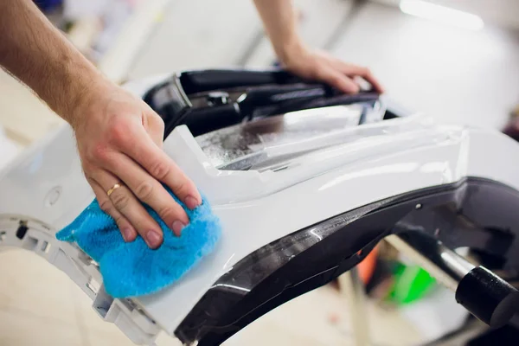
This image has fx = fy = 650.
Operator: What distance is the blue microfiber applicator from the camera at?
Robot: Looks like 63.3 cm.
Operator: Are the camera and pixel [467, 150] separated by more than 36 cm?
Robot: yes
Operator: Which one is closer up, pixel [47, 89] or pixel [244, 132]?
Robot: Pixel [47, 89] is closer to the camera.
